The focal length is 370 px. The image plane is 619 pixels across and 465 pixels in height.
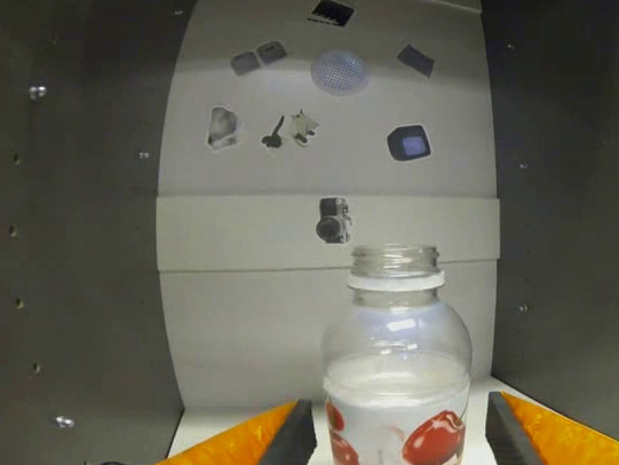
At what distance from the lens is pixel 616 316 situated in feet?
0.66

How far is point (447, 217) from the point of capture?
0.37 metres

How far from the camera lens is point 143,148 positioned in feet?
0.95

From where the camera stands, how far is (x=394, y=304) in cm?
13.6

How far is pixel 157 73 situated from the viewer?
289 millimetres

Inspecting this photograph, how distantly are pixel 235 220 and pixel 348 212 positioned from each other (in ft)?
0.36

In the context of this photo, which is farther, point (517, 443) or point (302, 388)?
point (302, 388)

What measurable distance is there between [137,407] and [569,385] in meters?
0.37

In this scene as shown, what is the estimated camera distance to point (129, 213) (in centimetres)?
27.1

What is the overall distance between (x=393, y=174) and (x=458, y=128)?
102mm

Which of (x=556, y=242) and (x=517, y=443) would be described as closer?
(x=517, y=443)

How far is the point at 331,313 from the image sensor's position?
1.162ft

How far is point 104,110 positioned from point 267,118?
0.589 feet

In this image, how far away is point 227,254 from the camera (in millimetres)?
342

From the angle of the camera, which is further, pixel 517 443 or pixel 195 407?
pixel 195 407

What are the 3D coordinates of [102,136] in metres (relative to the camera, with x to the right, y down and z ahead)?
(-0.144, -0.070, 0.212)

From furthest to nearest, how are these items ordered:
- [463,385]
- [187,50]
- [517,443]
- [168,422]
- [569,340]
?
[187,50], [168,422], [569,340], [463,385], [517,443]

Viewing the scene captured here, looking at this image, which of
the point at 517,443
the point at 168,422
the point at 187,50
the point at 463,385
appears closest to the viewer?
the point at 517,443

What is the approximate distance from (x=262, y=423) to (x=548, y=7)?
1.461 ft

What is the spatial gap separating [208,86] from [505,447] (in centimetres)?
39.9

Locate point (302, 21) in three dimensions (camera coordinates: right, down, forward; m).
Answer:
(-0.024, -0.268, 0.357)

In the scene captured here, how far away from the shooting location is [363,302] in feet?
0.47

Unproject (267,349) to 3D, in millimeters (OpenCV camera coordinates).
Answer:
(-46, 129, 348)
